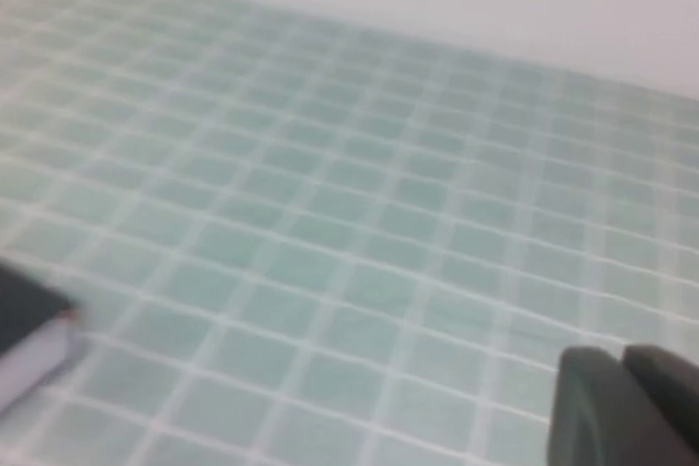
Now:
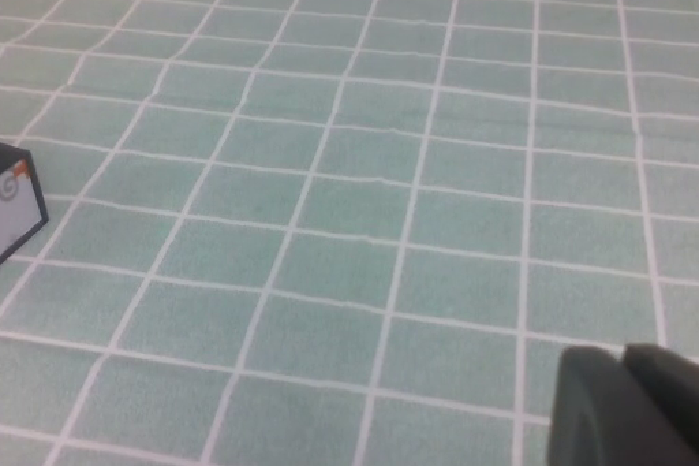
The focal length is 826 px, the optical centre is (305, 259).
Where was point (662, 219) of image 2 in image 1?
hidden
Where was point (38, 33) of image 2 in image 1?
[88, 168]
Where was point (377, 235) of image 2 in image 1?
[360, 415]
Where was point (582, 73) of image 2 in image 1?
[554, 285]
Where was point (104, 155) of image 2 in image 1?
[132, 298]
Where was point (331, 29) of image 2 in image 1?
[344, 205]
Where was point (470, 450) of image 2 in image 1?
out of view
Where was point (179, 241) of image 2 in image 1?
[188, 394]
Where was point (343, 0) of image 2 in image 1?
[358, 178]
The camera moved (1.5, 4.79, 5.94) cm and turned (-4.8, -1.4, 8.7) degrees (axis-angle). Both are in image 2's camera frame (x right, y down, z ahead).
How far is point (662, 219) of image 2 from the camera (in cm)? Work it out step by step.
Same point in image 1: hidden, so can't triangulate
Depth ≈ 35.8 cm
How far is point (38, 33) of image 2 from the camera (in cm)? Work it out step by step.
Same point in image 1: (88, 168)
Lens distortion: small
Corrected for the turn = (88, 168) rotated by (4.8, 1.4, -8.7) degrees = (91, 131)
Shift in y = 131 - 33 = 98 px
Pixels from centre = 131 - 259 = -128 px
Depth = (focal length * move down - pixels from centre * move ahead) / shift = (826 * 4.79 - (-128) * 5.94) / 98 = (3956.54 - (-760.32)) / 98 = 4716.86 / 98 = 48.1 cm
